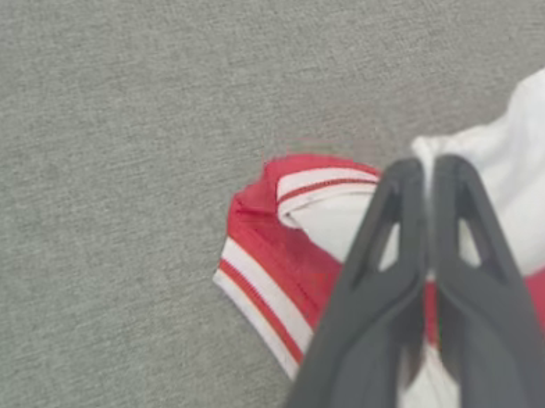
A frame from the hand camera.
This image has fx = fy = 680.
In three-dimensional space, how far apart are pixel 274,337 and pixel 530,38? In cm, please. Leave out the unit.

19.2

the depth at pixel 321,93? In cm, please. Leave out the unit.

30.1

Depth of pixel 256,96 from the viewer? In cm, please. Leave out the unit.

30.0

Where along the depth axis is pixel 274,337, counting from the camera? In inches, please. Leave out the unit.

9.8

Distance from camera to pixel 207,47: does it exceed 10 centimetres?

Yes

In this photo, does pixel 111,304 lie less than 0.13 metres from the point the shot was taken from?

No

